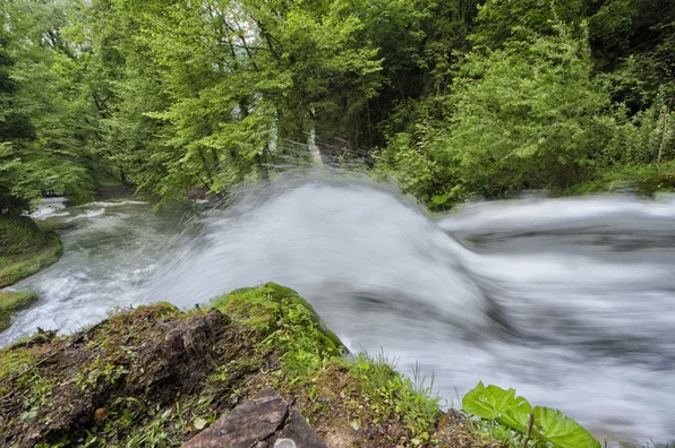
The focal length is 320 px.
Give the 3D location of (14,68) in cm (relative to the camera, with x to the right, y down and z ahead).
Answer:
(-1461, -704, 1450)

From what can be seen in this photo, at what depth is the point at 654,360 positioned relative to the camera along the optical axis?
2799 mm

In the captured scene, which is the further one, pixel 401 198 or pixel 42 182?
pixel 42 182

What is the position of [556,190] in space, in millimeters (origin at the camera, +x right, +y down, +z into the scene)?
(4975, -760, 7241)

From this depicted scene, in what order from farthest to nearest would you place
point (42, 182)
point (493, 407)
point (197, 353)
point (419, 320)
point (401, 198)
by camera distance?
point (42, 182)
point (401, 198)
point (419, 320)
point (197, 353)
point (493, 407)

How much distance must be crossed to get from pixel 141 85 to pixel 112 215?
10053 millimetres

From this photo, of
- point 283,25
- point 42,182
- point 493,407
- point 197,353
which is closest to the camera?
point 493,407

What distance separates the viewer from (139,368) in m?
2.15

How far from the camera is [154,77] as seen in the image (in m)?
13.5

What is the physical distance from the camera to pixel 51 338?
2762 millimetres

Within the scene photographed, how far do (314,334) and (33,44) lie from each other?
94.4ft

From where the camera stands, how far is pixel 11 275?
11337 millimetres

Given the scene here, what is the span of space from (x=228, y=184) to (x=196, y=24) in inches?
210

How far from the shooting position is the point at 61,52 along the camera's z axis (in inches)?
853

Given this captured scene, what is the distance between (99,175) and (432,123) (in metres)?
23.5

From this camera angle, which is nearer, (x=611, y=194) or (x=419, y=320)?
(x=419, y=320)

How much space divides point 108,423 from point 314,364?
1279 mm

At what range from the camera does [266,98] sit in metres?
11.3

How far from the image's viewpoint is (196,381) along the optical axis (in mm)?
2176

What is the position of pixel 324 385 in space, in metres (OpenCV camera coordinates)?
(-0.09, 1.07, 2.13)

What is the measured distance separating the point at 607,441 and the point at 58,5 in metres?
33.7

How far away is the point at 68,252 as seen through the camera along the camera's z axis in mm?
13680

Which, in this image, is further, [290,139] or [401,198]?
[290,139]
